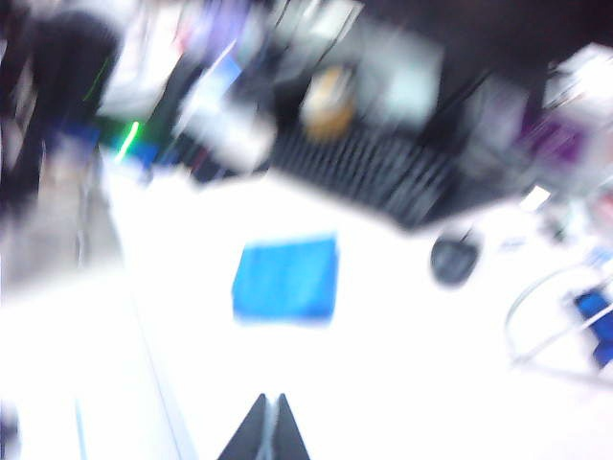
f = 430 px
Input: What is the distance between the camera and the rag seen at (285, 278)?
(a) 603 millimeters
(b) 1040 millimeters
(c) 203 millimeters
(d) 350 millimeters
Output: a
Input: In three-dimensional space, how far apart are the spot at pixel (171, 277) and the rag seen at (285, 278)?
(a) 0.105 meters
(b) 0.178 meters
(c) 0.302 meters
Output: b
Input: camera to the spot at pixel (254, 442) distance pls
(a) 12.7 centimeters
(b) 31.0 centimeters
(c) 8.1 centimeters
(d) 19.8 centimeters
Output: c
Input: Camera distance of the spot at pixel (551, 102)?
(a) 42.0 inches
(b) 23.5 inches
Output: b
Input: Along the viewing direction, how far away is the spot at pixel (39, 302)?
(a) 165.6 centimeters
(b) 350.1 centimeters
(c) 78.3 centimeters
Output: a
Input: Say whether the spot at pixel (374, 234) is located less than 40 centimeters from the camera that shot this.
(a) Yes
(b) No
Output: b
